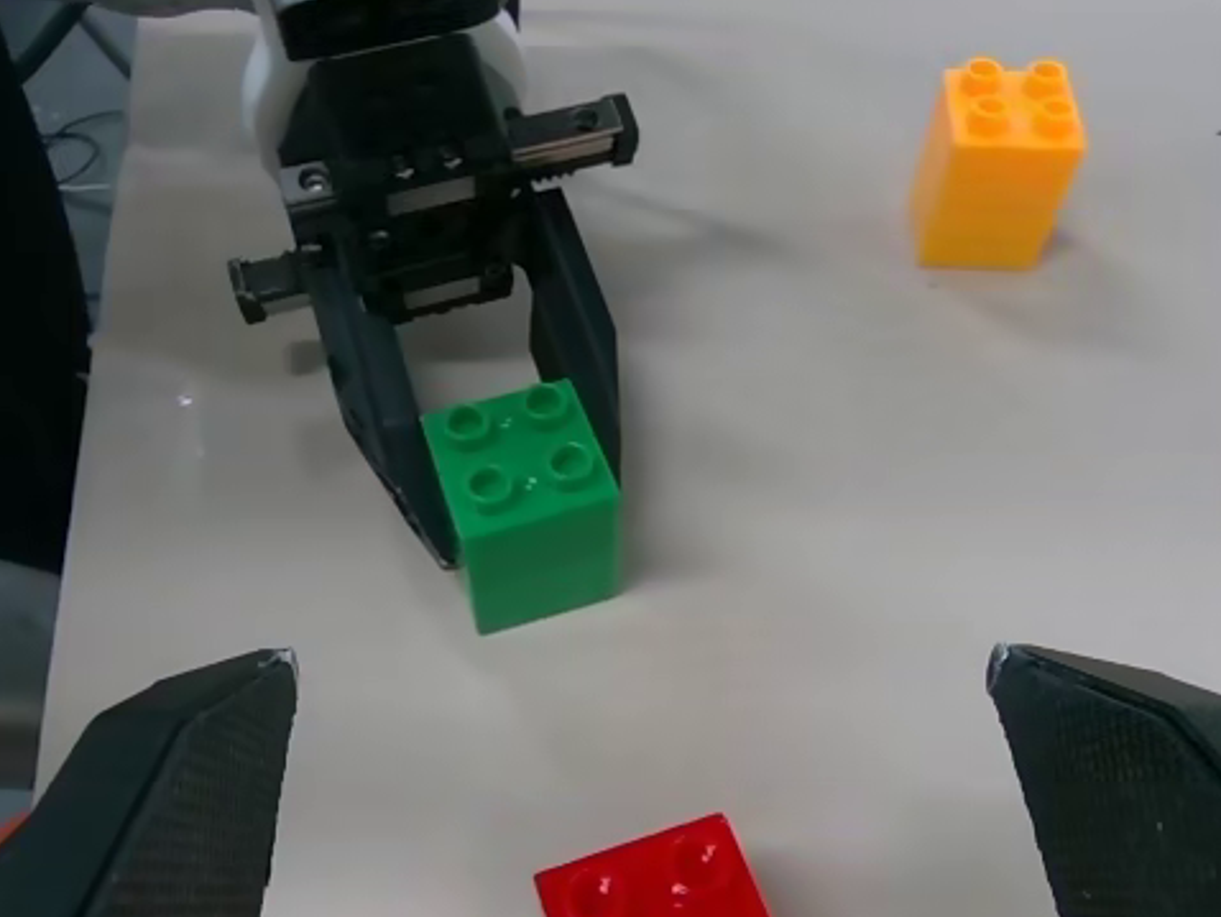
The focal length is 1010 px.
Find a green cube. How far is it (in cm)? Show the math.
Location: (530, 489)
Edge pixels: (504, 395), (561, 610)
Apparent size = √((561 - 504)² + (610 - 395)²) = 222 px
Physical size ≈ 4.3 cm
Distance = focal length × physical size / apparent size = 1010 × 4.3 / 222 = 19.6 cm
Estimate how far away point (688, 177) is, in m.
0.272
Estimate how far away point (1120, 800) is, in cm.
8.0
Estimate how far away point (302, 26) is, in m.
0.179
